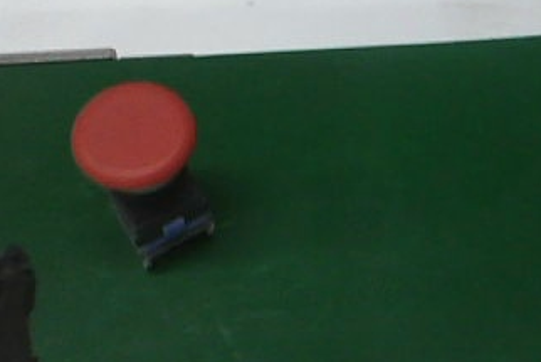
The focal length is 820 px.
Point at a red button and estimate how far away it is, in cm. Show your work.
Position in the image: (136, 132)
Endpoints: (71, 137), (195, 137)
Apparent span = 195 − 71 = 124 px
Physical span ≈ 3.8 cm
Depth = focal length × physical span ÷ apparent span = 820 × 3.8 ÷ 124 = 25.1 cm
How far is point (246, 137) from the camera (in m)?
0.338
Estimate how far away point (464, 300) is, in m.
0.309
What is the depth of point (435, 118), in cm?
34.6
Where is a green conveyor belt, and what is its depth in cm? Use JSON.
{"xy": [424, 202], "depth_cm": 32.7}
